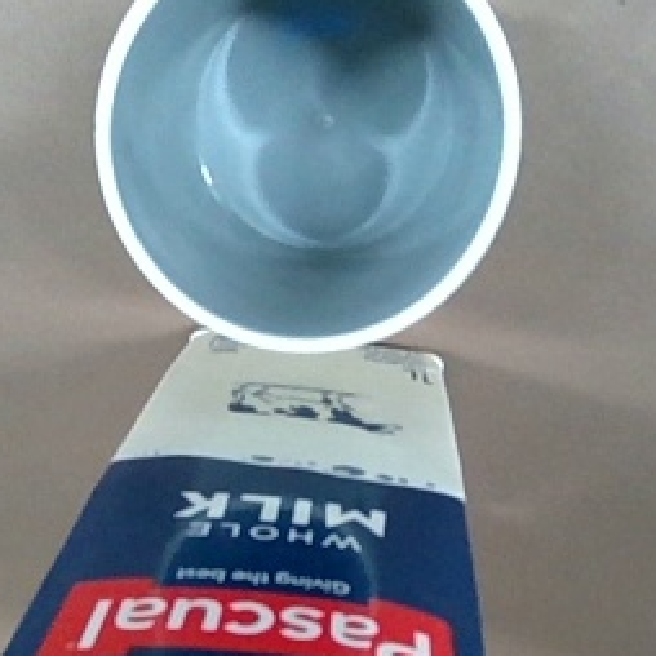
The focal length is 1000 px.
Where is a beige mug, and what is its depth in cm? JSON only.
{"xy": [311, 125], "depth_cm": 27.7}
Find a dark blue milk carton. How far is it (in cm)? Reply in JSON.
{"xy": [262, 590], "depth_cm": 13.7}
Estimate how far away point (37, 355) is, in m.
0.310
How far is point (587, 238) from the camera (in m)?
0.288
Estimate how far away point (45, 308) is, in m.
0.304
